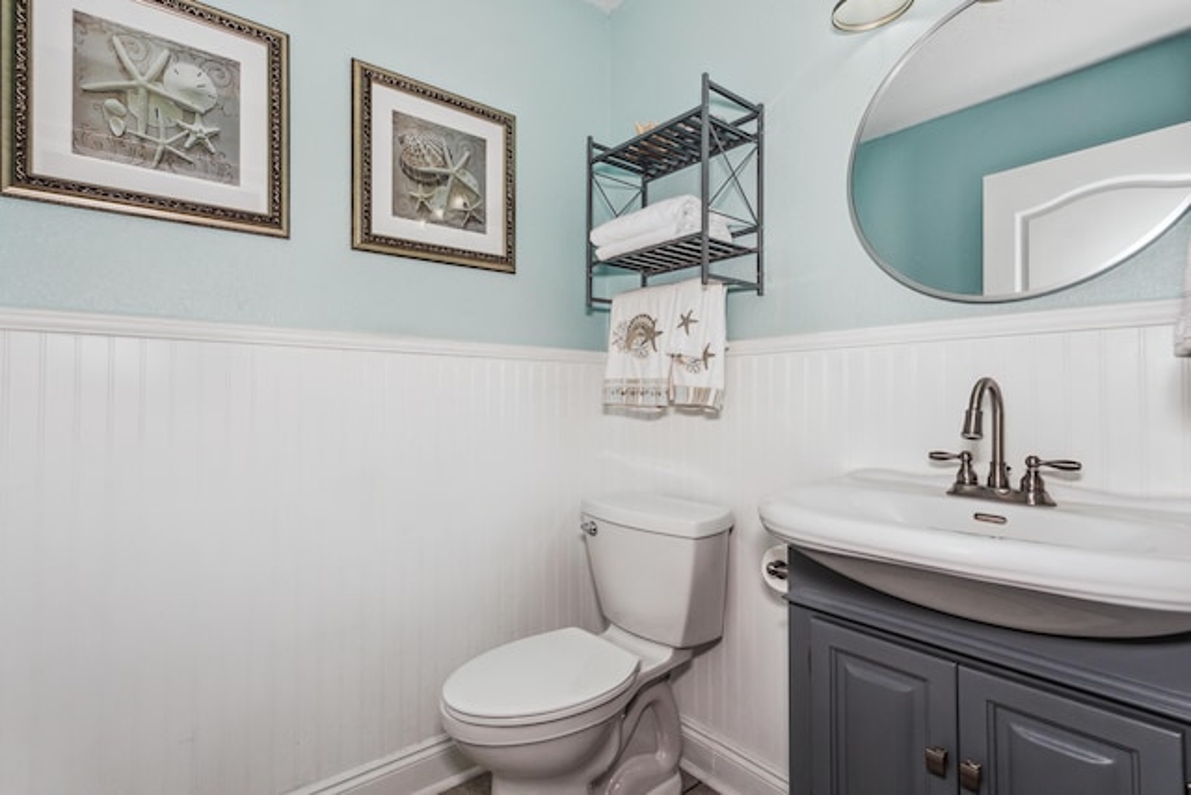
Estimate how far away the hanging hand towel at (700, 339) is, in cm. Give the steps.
Edge pixels: (696, 280), (696, 410)
Actual size ≈ 35.0 cm
Apparent size = 410 − 280 = 130 px
Focal length ≈ 600 px
Distance = focal length × actual size / apparent size = 600 × 35.0 / 130 = 161.5 cm
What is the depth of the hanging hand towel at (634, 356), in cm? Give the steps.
Edge pixels: (640, 288), (635, 412)
Actual size ≈ 36.6 cm
Apparent size = √((640 − 635)² + (412 − 288)²) = 124 px
Distance = focal length × actual size / apparent size = 600 × 36.6 / 124 = 177.1 cm
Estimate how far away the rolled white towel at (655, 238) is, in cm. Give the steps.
Edge pixels: (595, 249), (729, 229)
Actual size ≈ 35.0 cm
Apparent size = √((729 − 595)² + (249 − 229)²) = 135 px
Distance = focal length × actual size / apparent size = 600 × 35.0 / 135 = 155.6 cm
